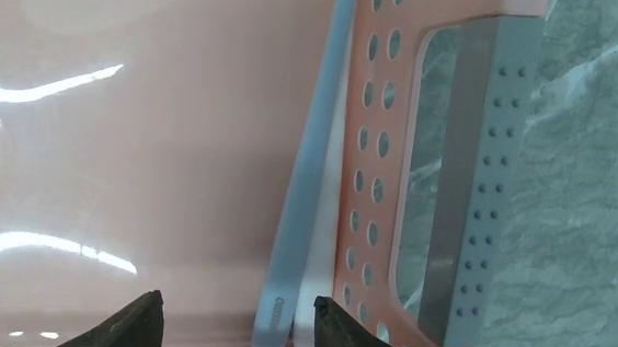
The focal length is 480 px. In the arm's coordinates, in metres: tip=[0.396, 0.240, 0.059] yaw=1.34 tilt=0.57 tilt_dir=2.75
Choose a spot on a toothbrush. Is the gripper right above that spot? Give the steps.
Toothbrush: at (298, 214)
Spot straight below the gripper: (229, 257)
Error right in the image ≈ 0.026 m
Error up in the image ≈ 0.020 m
Image right, in the arm's axes = (cos(yaw), sin(yaw)) = (cos(1.34), sin(1.34)) = (0.229, 0.973)
Image up, in the arm's axes = (-sin(yaw), cos(yaw)) = (-0.973, 0.229)
Move = error right · image right + error up · image up = 0.026 · (0.229, 0.973) + 0.020 · (-0.973, 0.229) = (-0.014, 0.030) m
Goal = tip + move = (0.396, 0.240) + (-0.014, 0.030) = (0.382, 0.270) m
Length of the move = √((-0.014)² + 0.030²) = 0.033 m
Lined up (within 0.02 m)? 0.033 ≥ 0.02, so no
